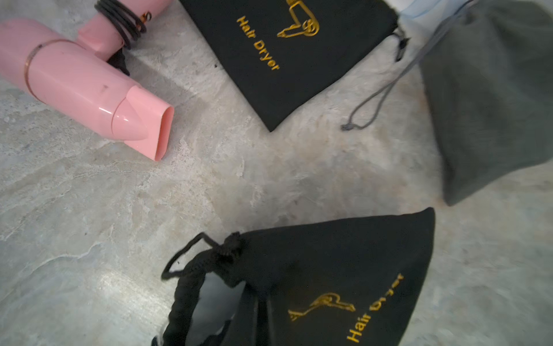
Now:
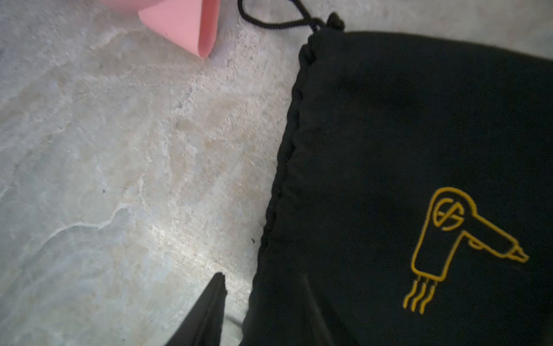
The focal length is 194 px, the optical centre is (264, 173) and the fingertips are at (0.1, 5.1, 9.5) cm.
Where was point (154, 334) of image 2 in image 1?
[107, 328]
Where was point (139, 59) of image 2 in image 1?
[120, 157]
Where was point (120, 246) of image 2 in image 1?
[92, 269]
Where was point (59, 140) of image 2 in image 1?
[59, 201]
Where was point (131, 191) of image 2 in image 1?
[104, 234]
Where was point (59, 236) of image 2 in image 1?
[48, 264]
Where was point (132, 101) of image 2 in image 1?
[112, 180]
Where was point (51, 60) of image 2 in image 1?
[62, 153]
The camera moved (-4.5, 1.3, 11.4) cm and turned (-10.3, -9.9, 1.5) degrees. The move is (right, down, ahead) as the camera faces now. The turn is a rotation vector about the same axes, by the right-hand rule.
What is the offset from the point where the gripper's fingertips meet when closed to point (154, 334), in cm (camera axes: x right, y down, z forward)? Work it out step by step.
Same point in image 1: (107, 328)
Lens distortion: small
Without the rotation = (107, 328) rotated by (10.3, 9.9, -1.5) degrees = (172, 268)
Disparity in y = 268 - 334 = -66 px
Pixels from centre = 268 - 173 = 95 px
Depth = (focal length · move down - pixels from centre · move ahead) / disparity = (194 · 1.3 - 95 · 11.4) / (-66) = (252.2 - 1083) / (-66) = -830.8 / (-66) = 12.6 cm
Right of the camera ≈ -7.2 cm
Down from the camera ≈ 9.8 cm
From the fingertips = (right, down, depth) - fingertips = (-7.2, 9.8, 12.6) - (0.1, 5.1, 9.5) = (-7.3, 4.7, 3.1) cm
Between the fingers? no
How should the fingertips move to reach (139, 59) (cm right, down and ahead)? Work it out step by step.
Same point in image 1: (120, 157)
Lens distortion: small, but non-square pixels can throw off triangulation
Depth ≈ 12.2 cm
Right of the camera ≈ -7.9 cm
Down from the camera ≈ -6.7 cm
From the fingertips = (right, down, depth) - fingertips = (-7.9, -6.7, 12.2) - (0.1, 5.1, 9.5) = (-8.0, -11.8, 2.7) cm
Between the fingers? no
